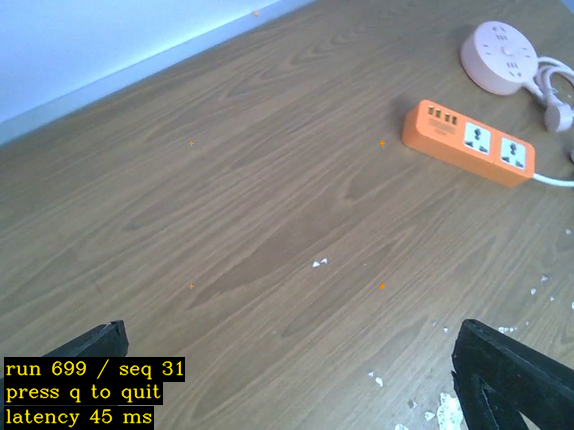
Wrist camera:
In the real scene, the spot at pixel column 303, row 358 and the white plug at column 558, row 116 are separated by 45.0 cm, point to point.
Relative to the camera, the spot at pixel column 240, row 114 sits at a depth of 38.2 cm.
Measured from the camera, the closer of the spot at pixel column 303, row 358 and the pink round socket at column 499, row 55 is the spot at pixel column 303, row 358.
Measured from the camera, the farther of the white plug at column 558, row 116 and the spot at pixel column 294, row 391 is the white plug at column 558, row 116.
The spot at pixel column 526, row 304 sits 39.1 cm from the camera.
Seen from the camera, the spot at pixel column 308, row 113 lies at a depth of 40.2 cm.
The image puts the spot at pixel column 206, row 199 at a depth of 34.5 cm.
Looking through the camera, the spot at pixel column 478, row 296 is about 38.0 cm away.
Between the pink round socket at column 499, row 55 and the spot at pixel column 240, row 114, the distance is 35.8 cm.
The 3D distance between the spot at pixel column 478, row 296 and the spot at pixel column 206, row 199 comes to 30.8 cm.
